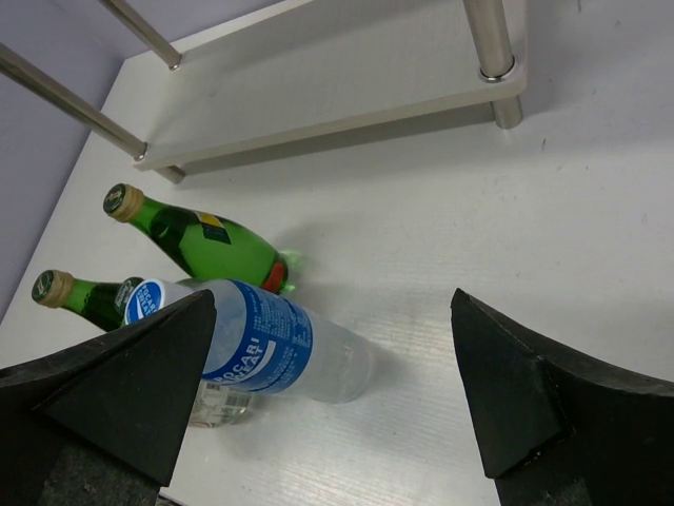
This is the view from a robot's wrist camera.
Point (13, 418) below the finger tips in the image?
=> yes
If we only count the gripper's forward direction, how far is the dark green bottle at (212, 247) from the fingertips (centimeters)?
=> 14.4
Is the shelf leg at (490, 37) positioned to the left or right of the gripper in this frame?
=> right
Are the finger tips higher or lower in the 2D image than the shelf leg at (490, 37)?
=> lower
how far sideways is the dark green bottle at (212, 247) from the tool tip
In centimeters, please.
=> 10.9 left
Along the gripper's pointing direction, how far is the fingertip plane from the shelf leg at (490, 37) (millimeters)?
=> 231
